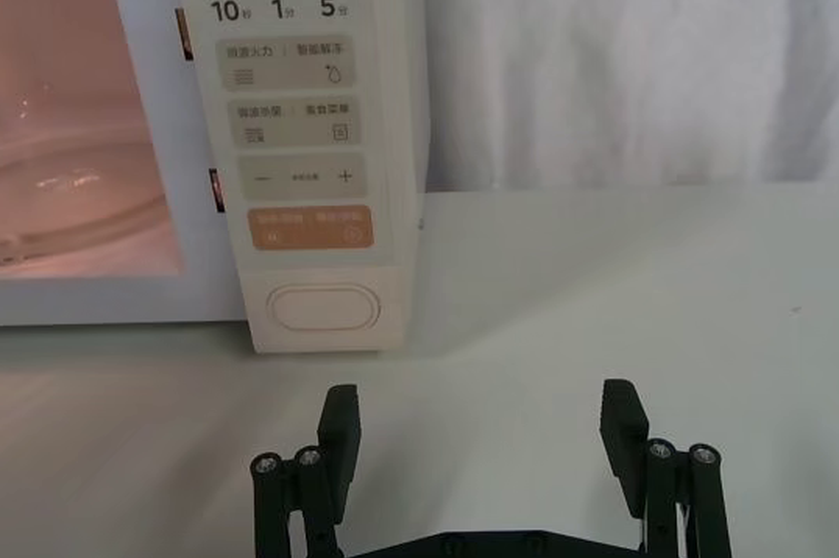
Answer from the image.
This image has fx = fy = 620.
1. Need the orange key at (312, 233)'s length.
approximately 2 inches
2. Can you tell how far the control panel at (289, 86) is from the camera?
approximately 10 inches
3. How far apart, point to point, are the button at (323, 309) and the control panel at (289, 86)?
approximately 5 inches
